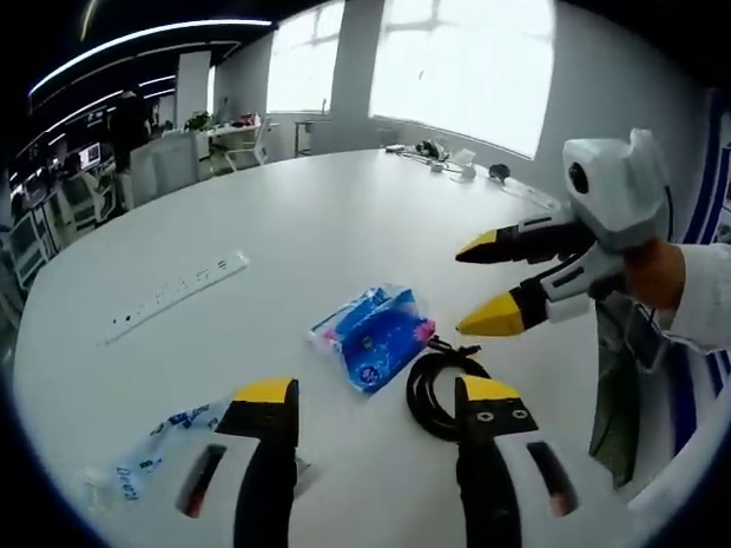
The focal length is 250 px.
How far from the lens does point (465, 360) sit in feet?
0.862

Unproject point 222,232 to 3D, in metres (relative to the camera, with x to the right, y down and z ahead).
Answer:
(-0.304, -0.086, 0.459)

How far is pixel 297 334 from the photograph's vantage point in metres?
0.290

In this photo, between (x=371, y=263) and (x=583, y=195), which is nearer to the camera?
(x=583, y=195)

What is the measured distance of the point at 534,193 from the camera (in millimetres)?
1124

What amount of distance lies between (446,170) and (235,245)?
3.459ft

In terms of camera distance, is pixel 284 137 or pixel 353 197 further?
pixel 284 137

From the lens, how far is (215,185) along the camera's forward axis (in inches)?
27.40

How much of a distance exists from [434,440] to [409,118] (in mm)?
2594

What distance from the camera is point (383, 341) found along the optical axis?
0.933 feet

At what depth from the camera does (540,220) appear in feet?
0.574

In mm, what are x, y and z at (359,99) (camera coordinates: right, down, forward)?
(-96, -1959, 2296)

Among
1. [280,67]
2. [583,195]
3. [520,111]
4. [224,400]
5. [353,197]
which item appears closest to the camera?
[583,195]

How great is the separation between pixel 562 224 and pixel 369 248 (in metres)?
0.341

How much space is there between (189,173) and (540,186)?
2.484 m

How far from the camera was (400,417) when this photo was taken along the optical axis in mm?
217

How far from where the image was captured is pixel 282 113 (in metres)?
3.181

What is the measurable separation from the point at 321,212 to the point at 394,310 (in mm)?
345

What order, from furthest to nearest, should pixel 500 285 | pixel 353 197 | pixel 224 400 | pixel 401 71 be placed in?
1. pixel 401 71
2. pixel 353 197
3. pixel 500 285
4. pixel 224 400

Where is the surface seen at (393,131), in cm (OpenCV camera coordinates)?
(27.0, -146.4, 224.0)

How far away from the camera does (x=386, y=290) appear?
0.343m

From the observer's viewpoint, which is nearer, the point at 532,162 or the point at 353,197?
the point at 353,197

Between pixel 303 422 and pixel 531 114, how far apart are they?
2.295 m
